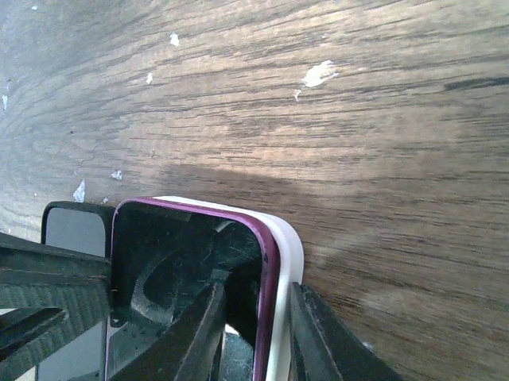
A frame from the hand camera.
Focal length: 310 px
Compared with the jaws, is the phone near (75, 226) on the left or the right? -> left
